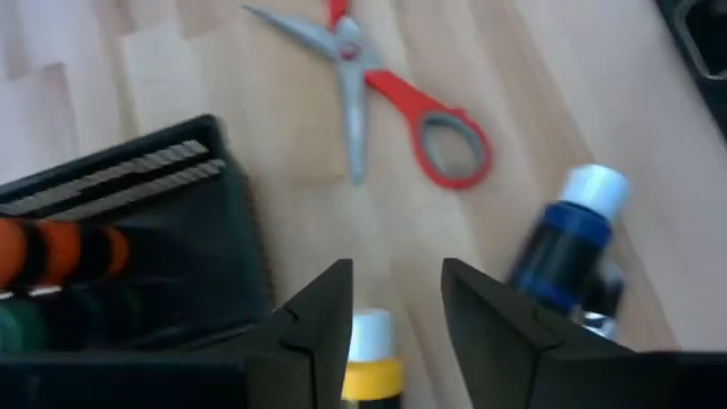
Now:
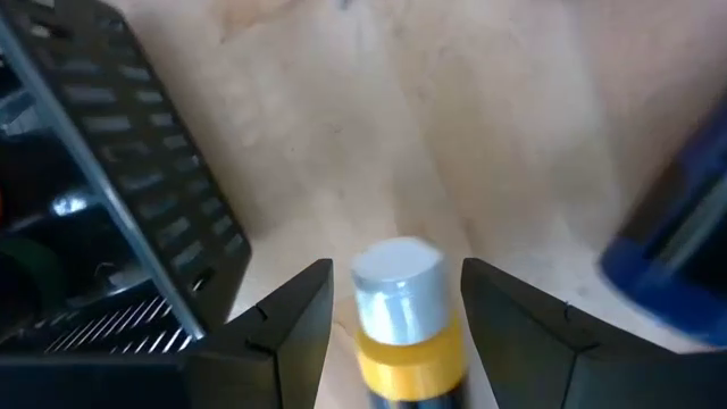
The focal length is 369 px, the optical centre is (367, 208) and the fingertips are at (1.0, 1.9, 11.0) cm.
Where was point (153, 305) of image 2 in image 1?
[207, 337]
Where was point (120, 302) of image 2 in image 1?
[177, 339]
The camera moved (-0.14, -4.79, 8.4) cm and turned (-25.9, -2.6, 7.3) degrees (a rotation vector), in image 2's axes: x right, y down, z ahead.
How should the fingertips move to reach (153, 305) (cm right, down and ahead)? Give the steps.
Match in image 1: (207, 337)
Lens distortion: small
With the camera's turn undone = (207, 337) rotated by (25.9, 2.6, -7.3) degrees = (241, 181)
Disparity in y = 181 - 305 = -124 px
Pixels from centre = 181 - 208 = -27 px
Depth = (focal length * move down - pixels from centre * move ahead) / disparity = (369 * (-4.79) - (-27) * 8.4) / (-124) = (-1767.51 - (-226.8)) / (-124) = -1540.71 / (-124) = 12.4 cm
Right of the camera = (x - centre x) * depth / focal length = (153 - 367) * 12.4 / 369 = -7.2 cm
Down from the camera = (y - centre y) * depth / focal length = (305 - 208) * 12.4 / 369 = 3.3 cm
Offset = (right, down, depth) - fingertips = (-7.2, 3.3, 12.4) - (1.0, 1.9, 11.0) = (-8.2, 1.4, 1.4) cm
Between the fingers? no
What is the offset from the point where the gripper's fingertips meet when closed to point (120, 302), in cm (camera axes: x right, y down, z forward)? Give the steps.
Match in image 1: (177, 339)
Lens distortion: small
With the camera's turn undone = (177, 339) rotated by (25.9, 2.6, -7.3) degrees = (215, 186)
Disparity in y = 186 - 302 = -116 px
Pixels from centre = 186 - 208 = -22 px
Depth = (focal length * move down - pixels from centre * move ahead) / disparity = (369 * (-4.79) - (-22) * 8.4) / (-116) = (-1767.51 - (-184.8)) / (-116) = -1582.71 / (-116) = 13.6 cm
Right of the camera = (x - centre x) * depth / focal length = (120 - 367) * 13.6 / 369 = -9.1 cm
Down from the camera = (y - centre y) * depth / focal length = (302 - 208) * 13.6 / 369 = 3.5 cm
Offset = (right, down, depth) - fingertips = (-9.1, 3.5, 13.6) - (1.0, 1.9, 11.0) = (-10.1, 1.6, 2.6) cm
Between the fingers? no
